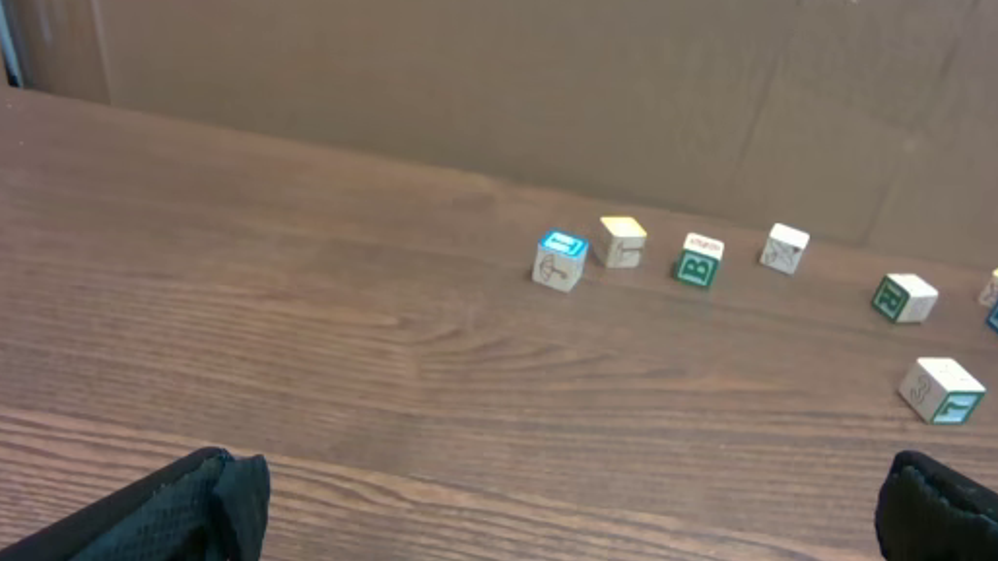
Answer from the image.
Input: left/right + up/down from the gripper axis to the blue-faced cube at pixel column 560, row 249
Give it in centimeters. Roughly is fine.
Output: 1 cm to the right, then 12 cm down
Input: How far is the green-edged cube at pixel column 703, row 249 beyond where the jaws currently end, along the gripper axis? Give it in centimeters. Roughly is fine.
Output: about 38 cm
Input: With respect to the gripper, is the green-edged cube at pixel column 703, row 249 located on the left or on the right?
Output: right
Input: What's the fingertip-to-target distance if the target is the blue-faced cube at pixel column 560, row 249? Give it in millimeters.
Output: about 361 mm
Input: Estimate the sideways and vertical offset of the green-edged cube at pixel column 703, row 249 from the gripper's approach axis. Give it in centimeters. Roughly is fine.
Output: 12 cm to the right, then 14 cm down
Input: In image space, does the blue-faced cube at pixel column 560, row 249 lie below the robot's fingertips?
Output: no
